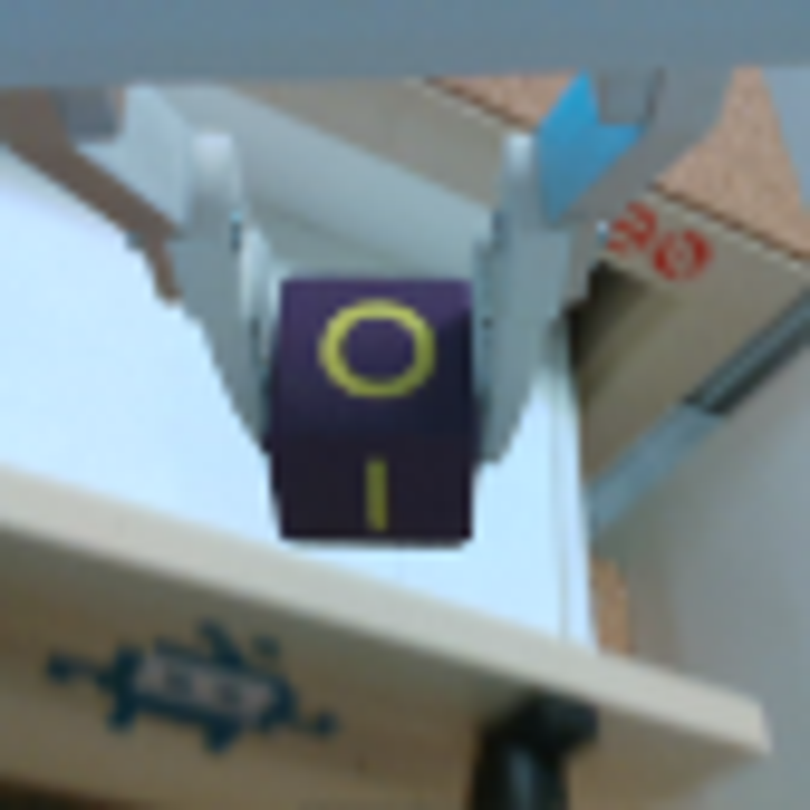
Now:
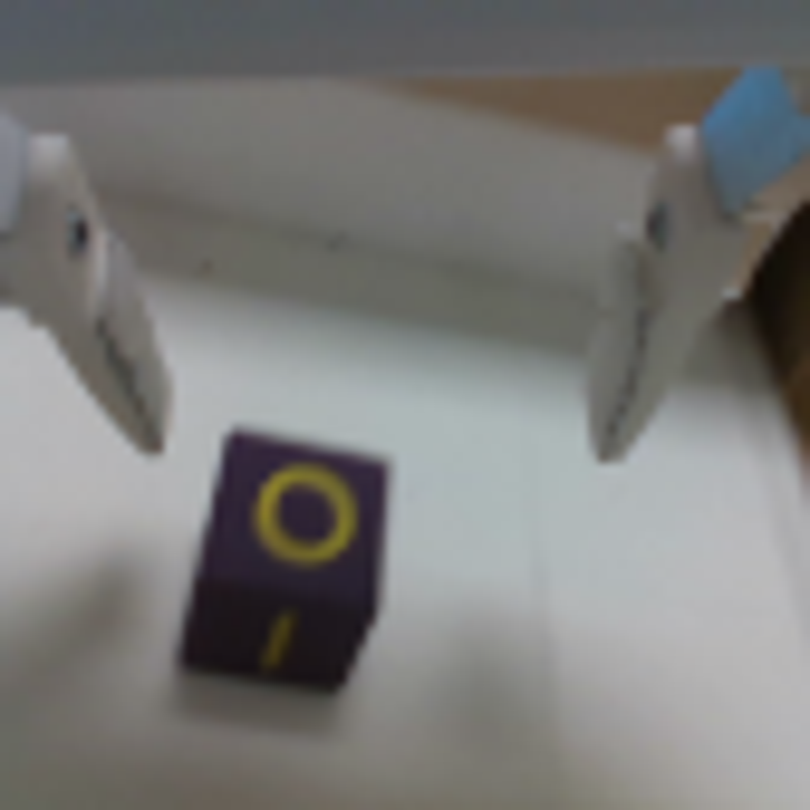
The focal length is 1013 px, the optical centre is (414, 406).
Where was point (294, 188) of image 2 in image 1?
[284, 178]
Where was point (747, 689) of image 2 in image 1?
[498, 519]
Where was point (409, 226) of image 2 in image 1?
[352, 215]
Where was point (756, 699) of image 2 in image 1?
[502, 525]
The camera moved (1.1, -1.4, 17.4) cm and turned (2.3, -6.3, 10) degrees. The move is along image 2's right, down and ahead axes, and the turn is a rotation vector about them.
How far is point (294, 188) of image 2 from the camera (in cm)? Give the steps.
Same point in image 1: (284, 178)
Lens distortion: small
Corrected for the turn = (284, 178) rotated by (-2.3, 6.3, -10) degrees = (363, 238)
Disparity in x = 363 - 294 = 69 px
Pixels from centre = 363 - 414 = -51 px
Depth = (focal length * move right - pixels from centre * move ahead) / disparity = (1013 * 1.1 - (-51) * 17.4) / 69 = (1114.3 - (-887.4)) / 69 = 2001.7 / 69 = 29.0 cm
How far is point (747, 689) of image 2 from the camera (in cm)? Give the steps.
Same point in image 1: (498, 519)
Lens distortion: small
Corrected for the turn = (498, 519) rotated by (-2.3, 6.3, -10) degrees = (634, 536)
Disparity in y = 536 - 689 = -153 px
Pixels from centre = 536 - 406 = 130 px
Depth = (focal length * move down - pixels from centre * move ahead) / disparity = (1013 * (-1.4) - 130 * 17.4) / (-153) = (-1418.2 - 2262) / (-153) = -3680.2 / (-153) = 24.1 cm
